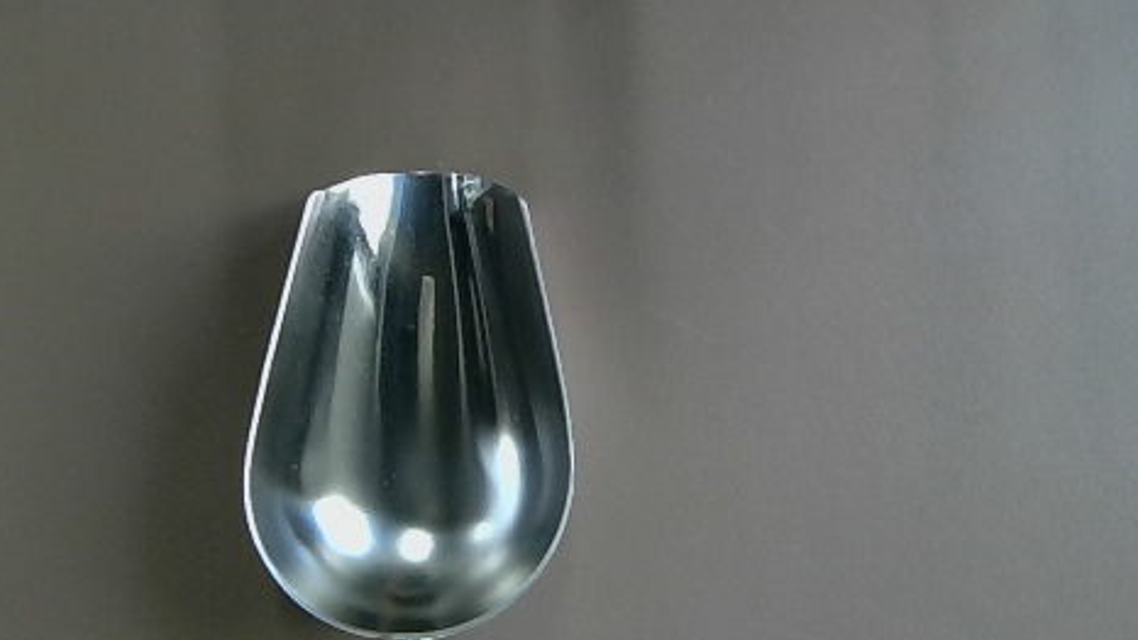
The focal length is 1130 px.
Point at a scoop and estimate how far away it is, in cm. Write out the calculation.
Pixel: (413, 455)
Edges: (250, 531), (562, 531)
Apparent size = 562 − 250 = 312 px
Actual size ≈ 9.1 cm
Depth = focal length × actual size / apparent size = 1130 × 9.1 / 312 = 33.0 cm
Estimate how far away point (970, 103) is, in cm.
37.6
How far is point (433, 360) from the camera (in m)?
0.34
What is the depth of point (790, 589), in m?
0.37
